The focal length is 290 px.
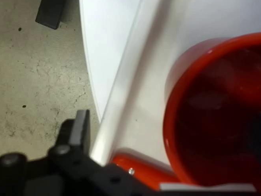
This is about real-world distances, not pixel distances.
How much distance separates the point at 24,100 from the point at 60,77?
161 millimetres

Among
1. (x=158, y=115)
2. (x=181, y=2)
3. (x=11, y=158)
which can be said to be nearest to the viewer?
(x=11, y=158)

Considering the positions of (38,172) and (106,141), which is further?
(106,141)

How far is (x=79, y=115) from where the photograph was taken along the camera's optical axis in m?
0.14

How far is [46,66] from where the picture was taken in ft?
3.24

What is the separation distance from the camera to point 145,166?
0.23m

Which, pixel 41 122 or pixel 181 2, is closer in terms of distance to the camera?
pixel 181 2

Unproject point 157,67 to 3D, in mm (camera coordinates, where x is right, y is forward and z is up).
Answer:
(19, 210, 22)

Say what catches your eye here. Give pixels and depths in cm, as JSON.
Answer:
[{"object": "cup", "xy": [228, 100], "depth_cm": 21.1}]

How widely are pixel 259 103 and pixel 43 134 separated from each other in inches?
37.34

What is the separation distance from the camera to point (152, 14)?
0.18 m

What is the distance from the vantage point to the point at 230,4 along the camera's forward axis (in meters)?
0.20

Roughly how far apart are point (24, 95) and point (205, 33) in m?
0.93

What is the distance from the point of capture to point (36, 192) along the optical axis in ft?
0.36

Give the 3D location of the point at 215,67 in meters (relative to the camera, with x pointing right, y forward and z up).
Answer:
(0.059, 0.205, 0.021)

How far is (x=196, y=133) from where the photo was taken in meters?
0.22

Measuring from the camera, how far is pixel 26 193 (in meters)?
0.11

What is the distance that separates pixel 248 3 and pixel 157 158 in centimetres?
12.9
